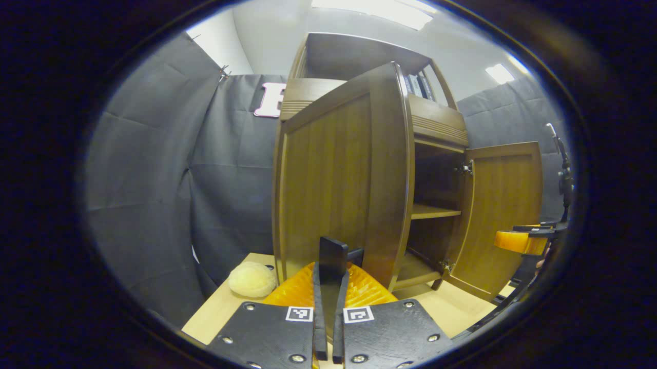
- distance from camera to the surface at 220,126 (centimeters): 84.0
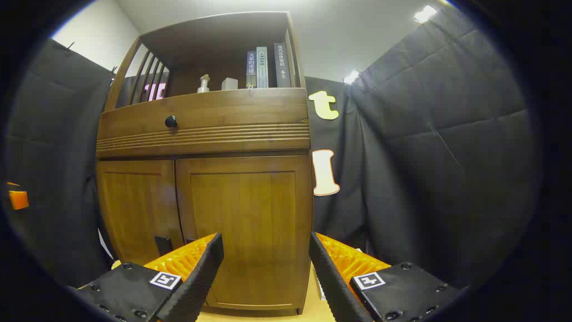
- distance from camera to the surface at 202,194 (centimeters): 30.7
